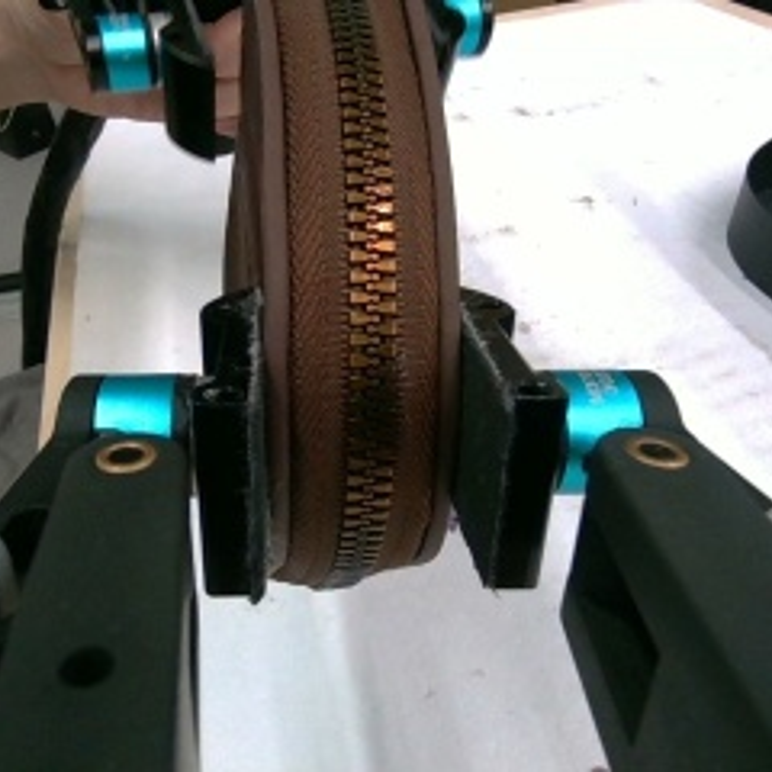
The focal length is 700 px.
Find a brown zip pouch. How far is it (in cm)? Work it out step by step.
Position in the image: (339, 239)
Opposite edges: (262, 294), (458, 294)
Size in the image = 458 - 262 = 196 px
Actual size ≈ 2.7 cm
Distance = focal length × actual size / size in the image = 700 × 2.7 / 196 = 9.6 cm
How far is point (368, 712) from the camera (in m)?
0.17
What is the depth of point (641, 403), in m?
0.09
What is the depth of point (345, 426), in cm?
9.8
